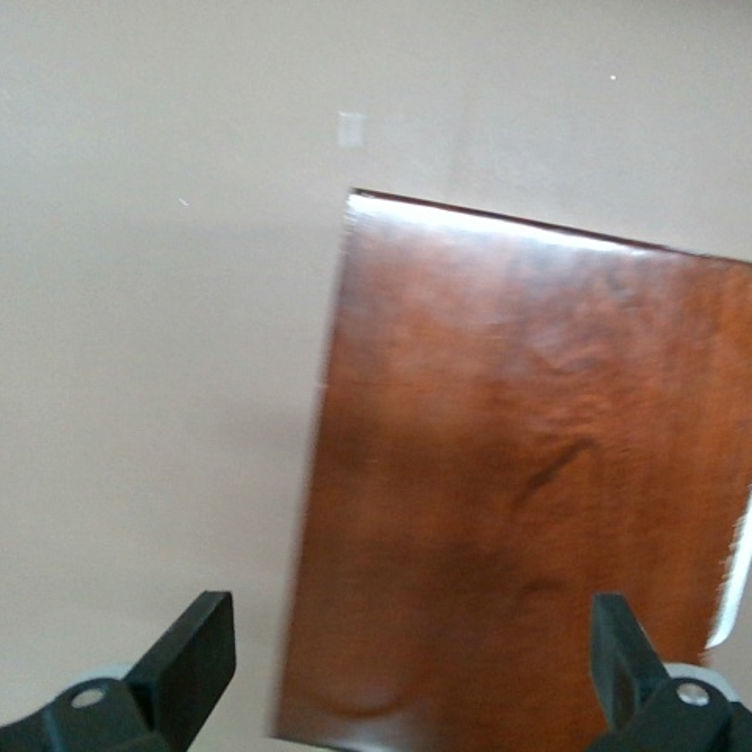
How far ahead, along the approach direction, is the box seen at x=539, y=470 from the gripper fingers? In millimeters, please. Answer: Around 188 millimeters to go.
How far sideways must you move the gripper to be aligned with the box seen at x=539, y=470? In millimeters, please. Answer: Maybe 61 millimeters to the right.
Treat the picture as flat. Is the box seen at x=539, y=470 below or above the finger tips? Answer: In the picture, the box seen at x=539, y=470 is above the finger tips.
